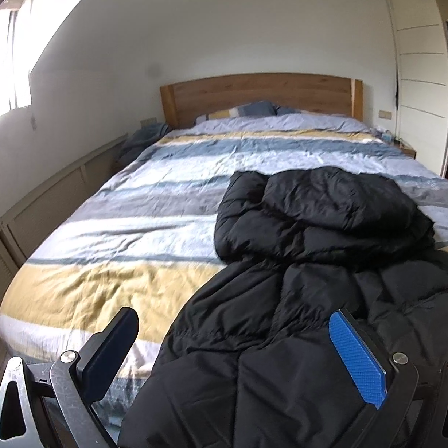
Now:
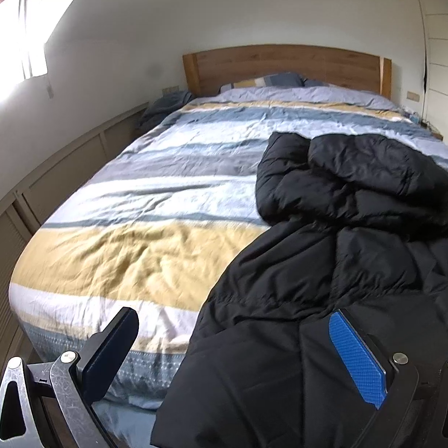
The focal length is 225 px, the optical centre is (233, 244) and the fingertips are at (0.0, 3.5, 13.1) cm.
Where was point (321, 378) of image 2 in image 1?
[251, 399]
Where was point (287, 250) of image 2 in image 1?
[235, 289]
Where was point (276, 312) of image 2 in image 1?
[221, 344]
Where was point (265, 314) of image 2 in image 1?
[211, 346]
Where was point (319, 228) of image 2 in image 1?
[269, 266]
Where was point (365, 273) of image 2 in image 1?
[306, 307]
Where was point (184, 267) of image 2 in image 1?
[152, 304]
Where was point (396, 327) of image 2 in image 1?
[326, 358]
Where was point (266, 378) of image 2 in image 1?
[204, 397]
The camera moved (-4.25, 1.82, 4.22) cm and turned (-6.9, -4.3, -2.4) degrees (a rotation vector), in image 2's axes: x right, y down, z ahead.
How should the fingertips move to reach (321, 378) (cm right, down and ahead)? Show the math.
Match in image 1: (251, 399)
Lens distortion: too large to triangulate
Estimated depth ≈ 13.8 cm
Right of the camera ≈ 6.6 cm
Down from the camera ≈ 10.1 cm
From the fingertips = (right, down, depth) - fingertips = (6.6, 10.1, 13.8) - (0.0, 3.5, 13.1) = (6.6, 6.6, 0.7) cm
Would the fingertips close on that exact spot? no
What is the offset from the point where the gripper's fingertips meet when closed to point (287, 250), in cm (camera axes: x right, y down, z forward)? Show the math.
Match in image 1: (235, 289)
Lens distortion: small
Corrected for the turn = (235, 289) rotated by (6.9, 4.3, 2.4) degrees = (250, 262)
Disparity in x = 250 - 287 = -37 px
Pixels from centre = 250 - 233 = 17 px
Depth = (focal length · move right - pixels from centre · move ahead) / disparity = (225 · (-4.25) - 17 · 4.22) / (-37) = (-956.25 - 71.74) / (-37) = -1027.99 / (-37) = 27.8 cm
Right of the camera = (x - centre x) · depth / focal length = (287 - 233) · 27.8 / 225 = 6.7 cm
Down from the camera = (y - centre y) · depth / focal length = (250 - 244) · 27.8 / 225 = 0.7 cm
From the fingertips = (right, down, depth) - fingertips = (6.7, 0.7, 27.8) - (0.0, 3.5, 13.1) = (6.7, -2.8, 14.7) cm
Would the fingertips close on that exact spot? no
